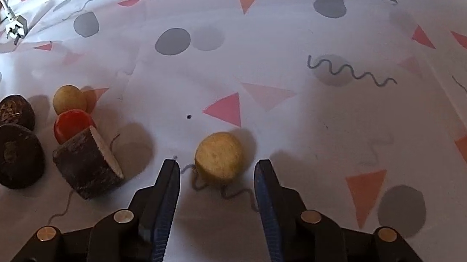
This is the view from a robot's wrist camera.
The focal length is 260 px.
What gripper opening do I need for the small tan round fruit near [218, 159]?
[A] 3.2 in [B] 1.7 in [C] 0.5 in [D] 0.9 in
D
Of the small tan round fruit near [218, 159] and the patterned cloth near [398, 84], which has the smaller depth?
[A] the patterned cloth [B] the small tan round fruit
B
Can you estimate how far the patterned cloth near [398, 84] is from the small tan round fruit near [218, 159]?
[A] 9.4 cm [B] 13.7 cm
B
